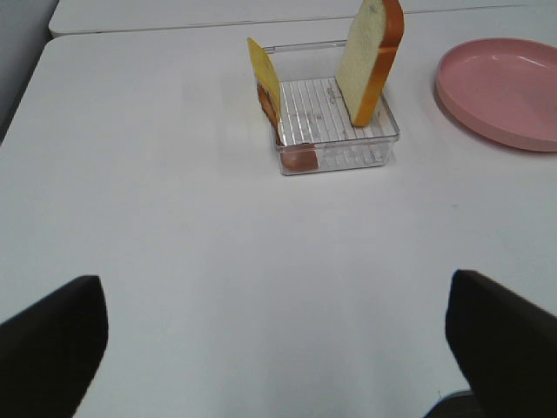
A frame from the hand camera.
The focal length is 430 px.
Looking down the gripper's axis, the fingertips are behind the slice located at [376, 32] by 39.2 centimeters.
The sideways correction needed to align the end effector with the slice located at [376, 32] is 11.3 centimeters to the right.
